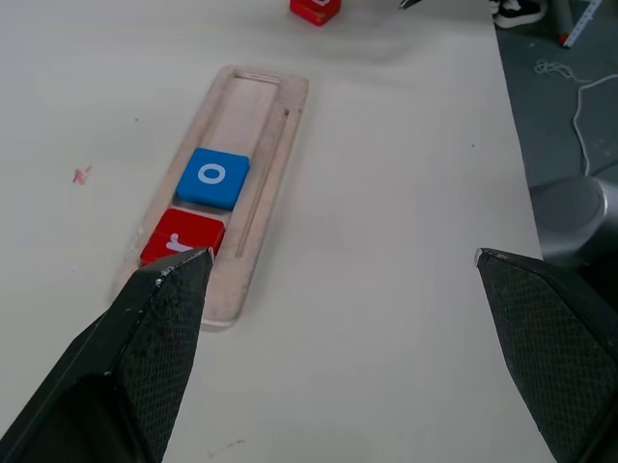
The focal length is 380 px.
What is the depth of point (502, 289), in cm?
8.9
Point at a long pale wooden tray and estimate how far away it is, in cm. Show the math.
Location: (247, 116)
Opposite edges: (167, 173), (270, 209)
Apparent span = √((270 − 167)² + (209 − 173)²) = 109 px
Real span ≈ 5.8 cm
Distance from the camera = focal length × real span ÷ apparent span = 380 × 5.8 ÷ 109 = 20.2 cm
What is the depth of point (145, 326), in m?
0.064
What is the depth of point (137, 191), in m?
0.191
